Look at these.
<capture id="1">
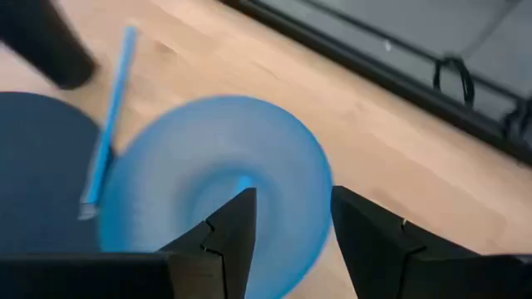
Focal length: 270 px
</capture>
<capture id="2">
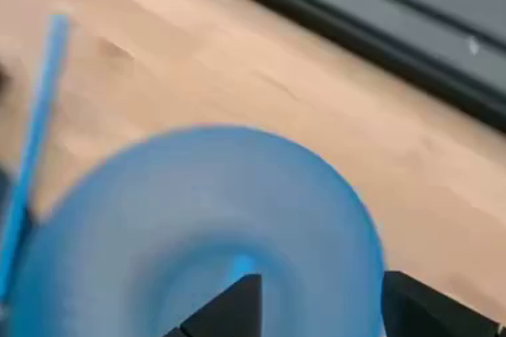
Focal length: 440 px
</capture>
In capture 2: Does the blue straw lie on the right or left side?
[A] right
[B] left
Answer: [B] left
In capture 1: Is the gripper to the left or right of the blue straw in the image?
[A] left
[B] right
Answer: [B] right
